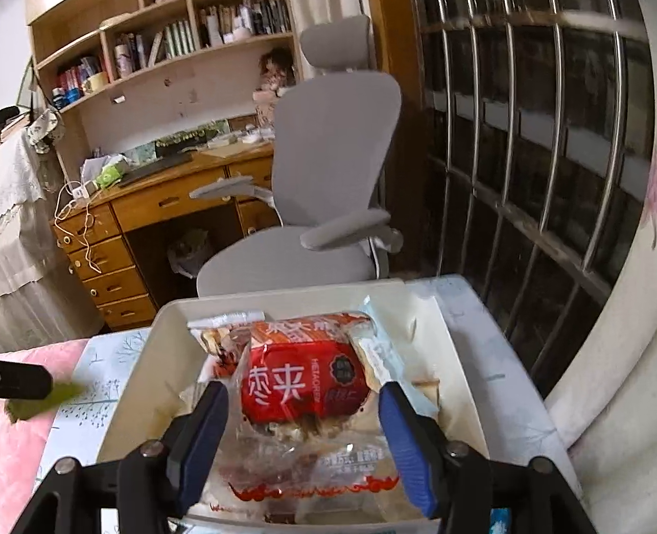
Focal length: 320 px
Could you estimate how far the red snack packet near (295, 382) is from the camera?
I'd estimate 9.8 cm.
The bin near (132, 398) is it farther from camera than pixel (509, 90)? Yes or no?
no
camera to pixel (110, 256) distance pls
It's 107.1 cm away.
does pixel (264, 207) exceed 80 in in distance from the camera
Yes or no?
no
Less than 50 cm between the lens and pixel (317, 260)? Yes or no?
no
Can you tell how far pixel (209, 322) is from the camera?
Approximately 34.0 cm.
